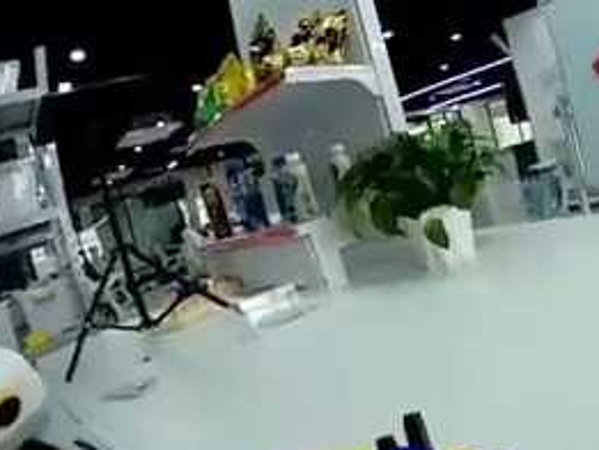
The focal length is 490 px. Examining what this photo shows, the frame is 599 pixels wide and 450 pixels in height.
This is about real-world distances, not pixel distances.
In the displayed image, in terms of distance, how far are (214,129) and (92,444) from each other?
133.5 cm

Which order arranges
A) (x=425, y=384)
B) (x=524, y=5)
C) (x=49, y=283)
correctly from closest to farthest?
(x=425, y=384) → (x=49, y=283) → (x=524, y=5)

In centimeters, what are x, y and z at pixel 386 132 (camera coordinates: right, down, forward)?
(23.2, -25.2, 127.7)

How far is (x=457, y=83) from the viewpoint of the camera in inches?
198.81

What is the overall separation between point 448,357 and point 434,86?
5.046 m

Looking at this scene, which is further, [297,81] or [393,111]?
[393,111]

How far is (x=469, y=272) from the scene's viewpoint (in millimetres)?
897

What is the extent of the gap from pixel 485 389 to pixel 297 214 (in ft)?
2.847

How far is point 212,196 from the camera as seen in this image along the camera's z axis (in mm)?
1624

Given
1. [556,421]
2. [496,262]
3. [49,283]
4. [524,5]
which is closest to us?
[556,421]

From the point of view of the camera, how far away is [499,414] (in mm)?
379

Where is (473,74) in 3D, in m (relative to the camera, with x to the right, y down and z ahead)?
(1.885, -1.693, 4.941)

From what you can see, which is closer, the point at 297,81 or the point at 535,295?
the point at 535,295

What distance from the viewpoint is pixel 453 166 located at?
933 mm

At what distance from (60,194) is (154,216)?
4600mm

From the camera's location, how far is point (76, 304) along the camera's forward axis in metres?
2.106

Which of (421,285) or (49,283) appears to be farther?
(49,283)

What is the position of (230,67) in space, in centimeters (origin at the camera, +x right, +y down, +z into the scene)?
(-22.0, -46.2, 138.7)

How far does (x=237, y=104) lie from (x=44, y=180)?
1312 millimetres

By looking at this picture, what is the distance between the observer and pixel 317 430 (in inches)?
18.60

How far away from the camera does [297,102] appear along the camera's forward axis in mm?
1316

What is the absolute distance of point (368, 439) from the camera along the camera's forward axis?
0.422 m

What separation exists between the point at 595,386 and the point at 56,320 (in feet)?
7.334
